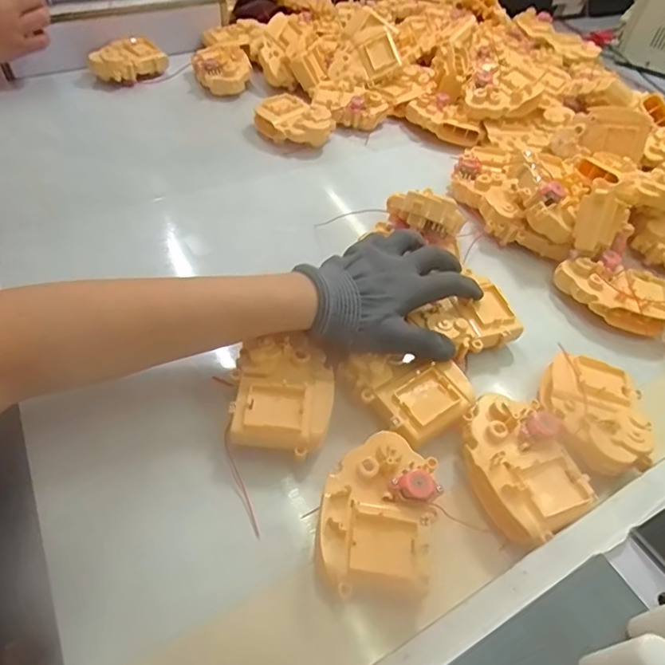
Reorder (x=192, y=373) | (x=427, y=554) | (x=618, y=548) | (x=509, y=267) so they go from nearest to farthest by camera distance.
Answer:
(x=618, y=548) < (x=427, y=554) < (x=192, y=373) < (x=509, y=267)

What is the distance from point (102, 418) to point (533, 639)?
12.28 inches

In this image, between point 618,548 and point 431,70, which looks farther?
point 431,70

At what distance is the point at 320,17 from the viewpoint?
796 millimetres

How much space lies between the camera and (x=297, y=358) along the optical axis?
37.4 centimetres

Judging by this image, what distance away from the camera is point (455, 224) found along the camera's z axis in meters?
0.458

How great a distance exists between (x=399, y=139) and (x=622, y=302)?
13.44 inches

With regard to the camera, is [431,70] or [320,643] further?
[431,70]

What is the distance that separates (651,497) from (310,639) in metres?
0.208

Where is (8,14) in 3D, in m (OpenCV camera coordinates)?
(-0.376, -0.369, 0.582)

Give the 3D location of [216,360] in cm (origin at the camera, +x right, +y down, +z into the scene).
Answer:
(-9.4, 2.3, 40.6)

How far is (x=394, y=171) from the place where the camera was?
606 millimetres

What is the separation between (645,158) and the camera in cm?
56.6

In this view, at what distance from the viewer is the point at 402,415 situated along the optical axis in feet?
1.158

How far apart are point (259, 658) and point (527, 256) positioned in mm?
427

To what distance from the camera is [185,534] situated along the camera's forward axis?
0.321 metres

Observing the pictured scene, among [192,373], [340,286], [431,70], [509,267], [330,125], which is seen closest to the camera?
[340,286]

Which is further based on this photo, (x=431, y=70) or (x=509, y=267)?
(x=431, y=70)

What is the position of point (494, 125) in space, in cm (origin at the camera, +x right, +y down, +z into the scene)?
(20.2, -25.7, 62.4)

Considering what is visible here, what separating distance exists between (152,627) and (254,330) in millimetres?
191

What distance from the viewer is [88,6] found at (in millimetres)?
668

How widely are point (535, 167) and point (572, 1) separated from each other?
705mm

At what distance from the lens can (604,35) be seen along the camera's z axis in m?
0.852
